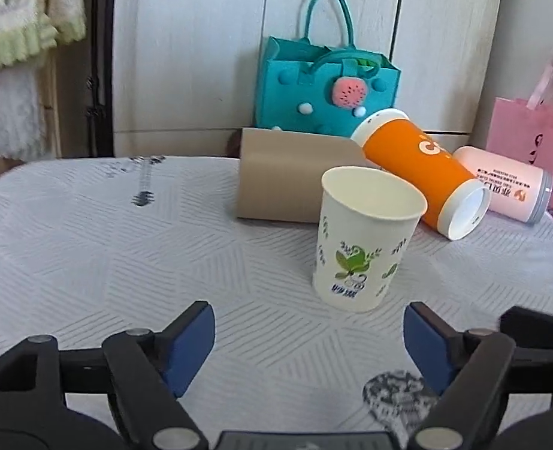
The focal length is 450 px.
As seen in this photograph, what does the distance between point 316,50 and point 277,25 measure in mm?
124

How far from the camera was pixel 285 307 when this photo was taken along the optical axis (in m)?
0.295

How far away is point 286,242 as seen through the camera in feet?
1.186

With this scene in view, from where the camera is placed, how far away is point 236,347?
0.258 meters

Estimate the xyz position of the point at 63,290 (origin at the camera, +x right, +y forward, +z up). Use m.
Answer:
(-0.145, 0.278, -0.045)

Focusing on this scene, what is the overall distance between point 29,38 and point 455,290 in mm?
709

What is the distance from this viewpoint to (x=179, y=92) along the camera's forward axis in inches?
39.74

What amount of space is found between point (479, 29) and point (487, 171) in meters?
0.934

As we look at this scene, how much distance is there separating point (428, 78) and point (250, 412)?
1.158 metres

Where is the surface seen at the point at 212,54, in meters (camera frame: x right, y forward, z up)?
(-0.152, 0.985, 0.394)

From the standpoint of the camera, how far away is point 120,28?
2.929 ft

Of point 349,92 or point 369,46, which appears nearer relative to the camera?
point 349,92

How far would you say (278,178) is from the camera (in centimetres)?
34.9

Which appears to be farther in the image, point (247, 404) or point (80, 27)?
point (80, 27)

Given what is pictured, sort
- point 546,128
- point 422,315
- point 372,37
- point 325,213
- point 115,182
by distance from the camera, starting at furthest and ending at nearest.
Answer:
point 372,37 > point 546,128 > point 115,182 > point 325,213 > point 422,315

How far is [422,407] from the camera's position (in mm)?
231

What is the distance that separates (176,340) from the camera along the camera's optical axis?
4.63 inches

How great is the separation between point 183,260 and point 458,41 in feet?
3.710

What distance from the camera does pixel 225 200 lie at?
404mm

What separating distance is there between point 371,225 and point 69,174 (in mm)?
306

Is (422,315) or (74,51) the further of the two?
(74,51)

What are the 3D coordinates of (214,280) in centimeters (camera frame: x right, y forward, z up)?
(-4.4, 30.9, -3.9)

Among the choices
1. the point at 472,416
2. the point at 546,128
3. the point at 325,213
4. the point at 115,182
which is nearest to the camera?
the point at 472,416
